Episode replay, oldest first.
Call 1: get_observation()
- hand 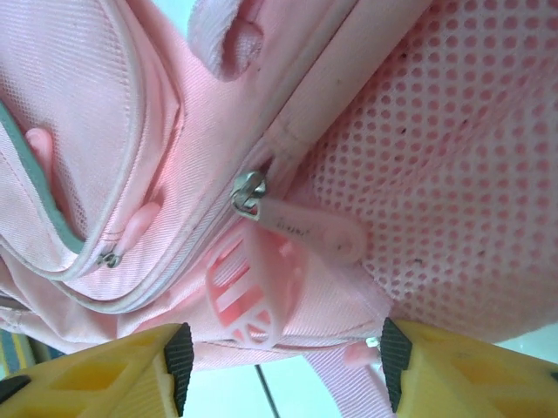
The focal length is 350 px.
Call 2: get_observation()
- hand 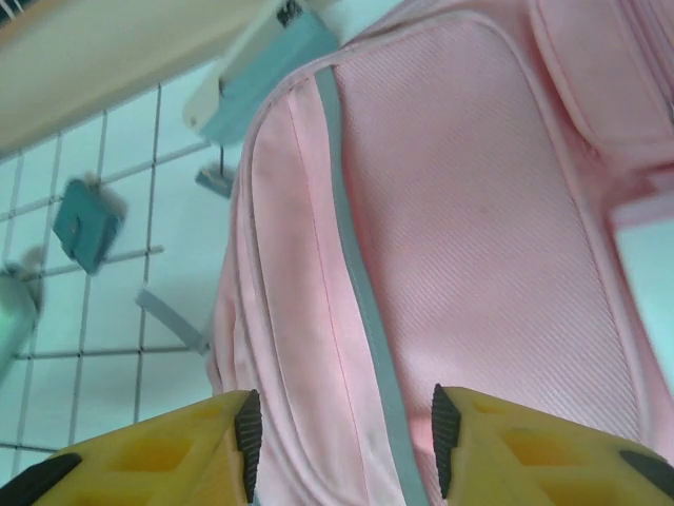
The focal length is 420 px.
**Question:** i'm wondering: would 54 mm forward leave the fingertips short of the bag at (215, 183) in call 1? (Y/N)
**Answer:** N

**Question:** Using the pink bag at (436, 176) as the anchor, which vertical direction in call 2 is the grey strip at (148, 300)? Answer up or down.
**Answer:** down

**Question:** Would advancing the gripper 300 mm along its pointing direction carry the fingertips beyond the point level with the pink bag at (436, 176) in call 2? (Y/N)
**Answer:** Y

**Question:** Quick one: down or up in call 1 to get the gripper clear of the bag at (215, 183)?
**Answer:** down

